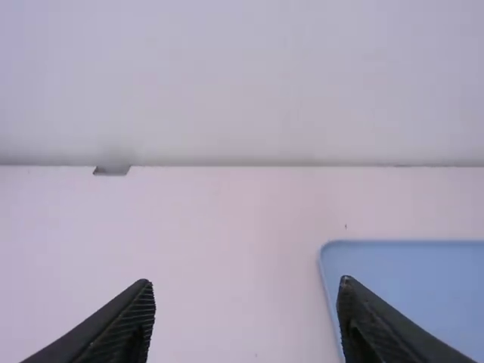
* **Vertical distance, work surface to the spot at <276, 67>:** 18.1 centimetres
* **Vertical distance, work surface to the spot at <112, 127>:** 6.9 centimetres
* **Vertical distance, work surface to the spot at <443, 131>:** 6.8 centimetres
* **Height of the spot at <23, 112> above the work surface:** 9.9 centimetres
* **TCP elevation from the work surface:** 24.5 centimetres
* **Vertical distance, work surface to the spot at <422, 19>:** 25.6 centimetres
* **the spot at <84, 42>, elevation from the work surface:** 21.7 centimetres
